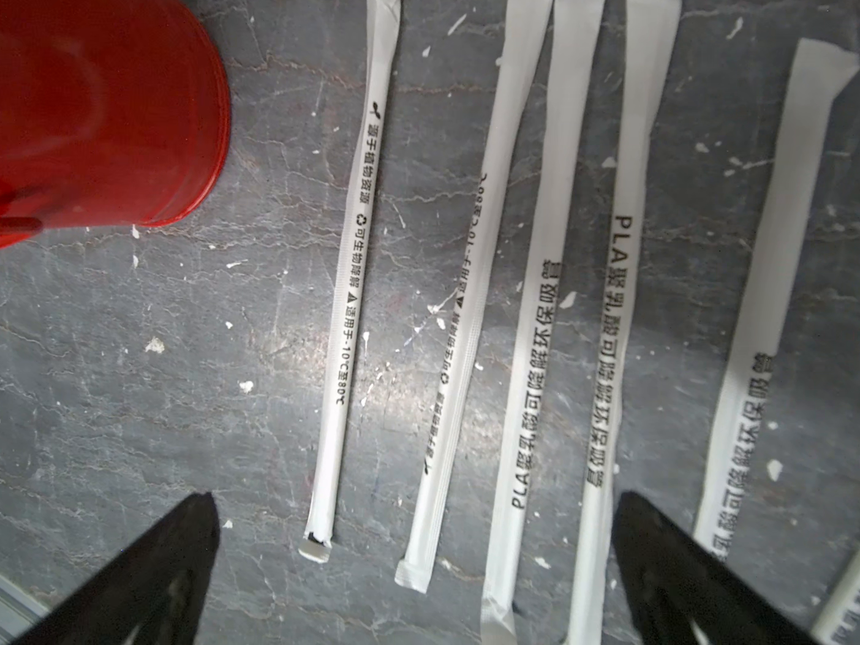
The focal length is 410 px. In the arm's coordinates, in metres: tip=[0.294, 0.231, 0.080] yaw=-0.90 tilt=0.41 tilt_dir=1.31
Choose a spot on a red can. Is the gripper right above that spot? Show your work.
Red can: pixel (45, 100)
Spot straight below the gripper: (466, 395)
Offset right in the image ≈ -0.102 m
Offset up in the image ≈ 0.090 m
Image right, in the arm's axes = (cos(yaw), sin(yaw)) = (cos(-0.90), sin(-0.90)) = (0.622, -0.783)
Image up, in the arm's axes = (-sin(yaw), cos(yaw)) = (0.783, 0.622)
Move = offset right × image right + offset up × image up = -0.102 × (0.622, -0.783) + 0.090 × (0.783, 0.622) = (0.007, 0.136) m
New position = tip + move = (0.294, 0.231) + (0.007, 0.136) = (0.301, 0.367) m
Length of the move = √(0.007² + 0.136²) = 0.136 m
Lined up (within 0.02 m)? 0.136 ≥ 0.02, so no
